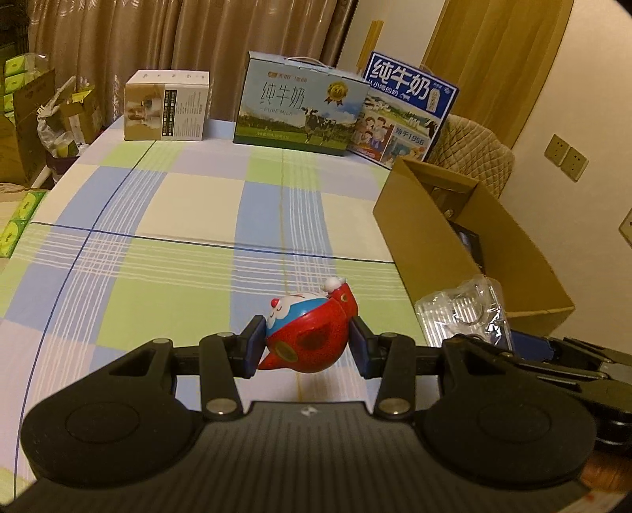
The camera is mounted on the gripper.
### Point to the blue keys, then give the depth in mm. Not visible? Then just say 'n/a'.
n/a

